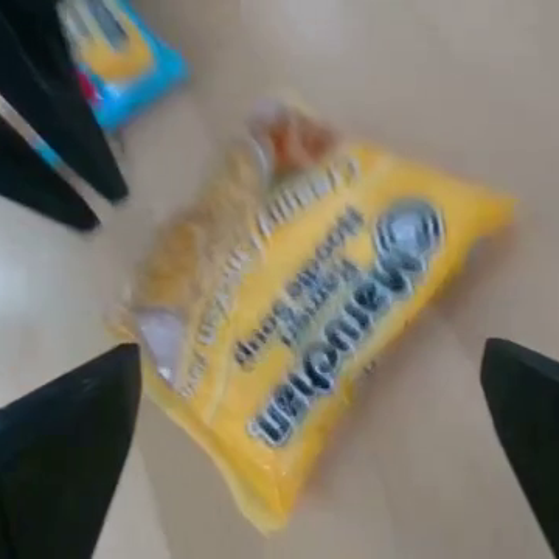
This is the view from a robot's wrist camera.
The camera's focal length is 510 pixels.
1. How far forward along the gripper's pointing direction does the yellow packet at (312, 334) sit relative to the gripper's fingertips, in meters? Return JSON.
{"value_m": 0.066}
